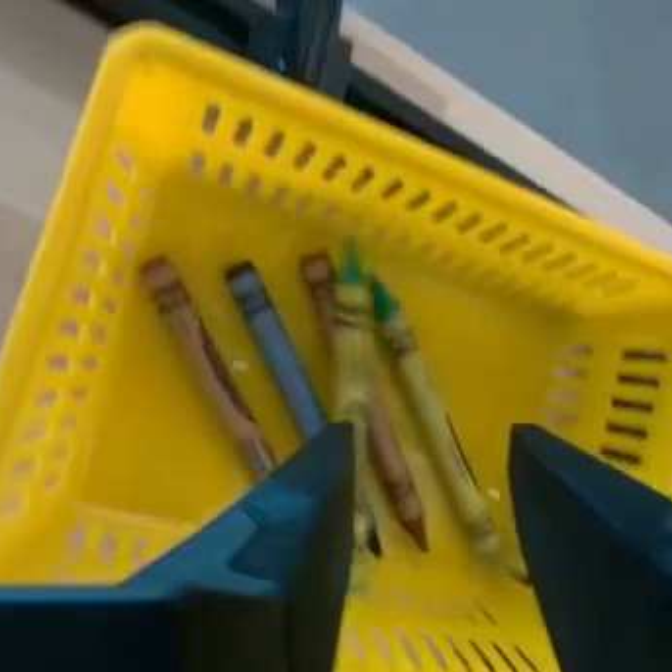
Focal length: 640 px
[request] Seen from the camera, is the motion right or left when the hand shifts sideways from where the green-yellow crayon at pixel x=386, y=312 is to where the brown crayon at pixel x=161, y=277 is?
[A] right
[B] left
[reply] [B] left
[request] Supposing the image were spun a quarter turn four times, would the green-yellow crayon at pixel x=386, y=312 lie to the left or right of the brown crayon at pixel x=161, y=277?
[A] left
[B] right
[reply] [B] right
